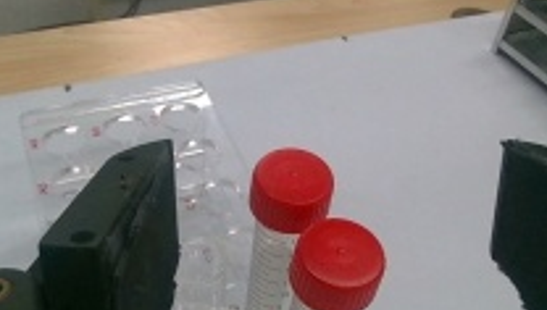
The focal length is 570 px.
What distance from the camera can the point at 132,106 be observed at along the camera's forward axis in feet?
0.80

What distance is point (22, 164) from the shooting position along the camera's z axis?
31.1cm

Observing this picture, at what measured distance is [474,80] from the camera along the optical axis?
0.40 m

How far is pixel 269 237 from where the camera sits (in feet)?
0.49

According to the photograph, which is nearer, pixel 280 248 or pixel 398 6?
pixel 280 248

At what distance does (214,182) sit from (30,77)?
0.24 metres

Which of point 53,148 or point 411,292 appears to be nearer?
point 53,148

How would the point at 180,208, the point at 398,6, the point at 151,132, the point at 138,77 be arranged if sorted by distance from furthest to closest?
the point at 398,6 > the point at 138,77 > the point at 151,132 > the point at 180,208

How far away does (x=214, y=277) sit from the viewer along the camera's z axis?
0.19 m

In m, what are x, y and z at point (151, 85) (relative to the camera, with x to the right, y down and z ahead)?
(-0.078, -0.045, 0.369)

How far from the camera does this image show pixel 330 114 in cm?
36.2

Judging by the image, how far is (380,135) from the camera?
35.2 cm

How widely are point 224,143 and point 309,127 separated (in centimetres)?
12.6

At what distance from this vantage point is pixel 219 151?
0.758 feet

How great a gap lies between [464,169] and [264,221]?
0.734 feet

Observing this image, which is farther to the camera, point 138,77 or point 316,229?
point 138,77

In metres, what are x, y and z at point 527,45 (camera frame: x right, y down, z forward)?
(0.181, -0.078, 0.408)

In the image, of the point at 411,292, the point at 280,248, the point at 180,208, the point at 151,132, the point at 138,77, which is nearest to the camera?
the point at 280,248

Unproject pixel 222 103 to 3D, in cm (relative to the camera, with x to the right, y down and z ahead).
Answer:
(-3.2, -3.2, 36.1)

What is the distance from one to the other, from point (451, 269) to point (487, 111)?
0.14 meters

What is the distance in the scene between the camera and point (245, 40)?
0.45 m

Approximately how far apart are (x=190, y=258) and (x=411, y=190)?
166 mm

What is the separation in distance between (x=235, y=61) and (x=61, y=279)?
33.5 centimetres
